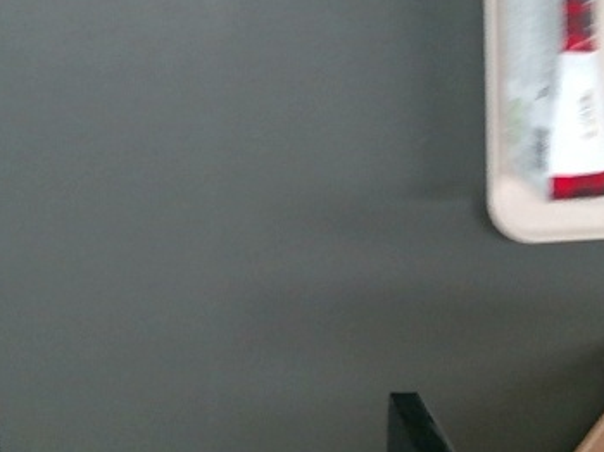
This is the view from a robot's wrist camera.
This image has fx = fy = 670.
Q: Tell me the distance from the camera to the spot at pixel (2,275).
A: about 540 mm
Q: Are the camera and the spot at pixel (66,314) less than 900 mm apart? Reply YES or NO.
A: YES
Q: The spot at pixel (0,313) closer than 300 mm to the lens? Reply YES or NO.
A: NO
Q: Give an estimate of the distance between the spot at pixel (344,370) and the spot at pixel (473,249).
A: about 142 mm
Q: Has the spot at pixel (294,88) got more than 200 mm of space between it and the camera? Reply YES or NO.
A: YES
